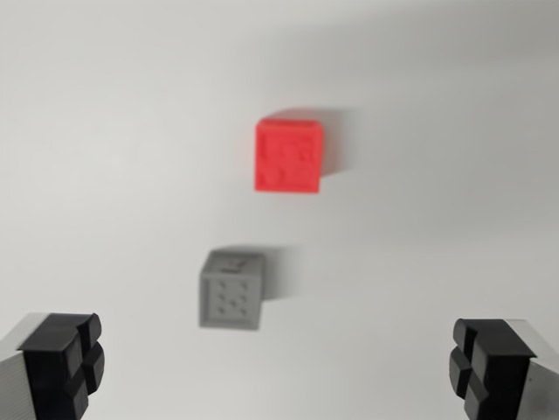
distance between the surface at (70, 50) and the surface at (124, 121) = 0.072 metres.
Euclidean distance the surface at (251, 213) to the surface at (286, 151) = 0.089 metres.
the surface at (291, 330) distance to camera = 0.460 metres.
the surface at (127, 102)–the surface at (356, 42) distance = 0.208 metres.
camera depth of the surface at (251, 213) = 0.424 metres.
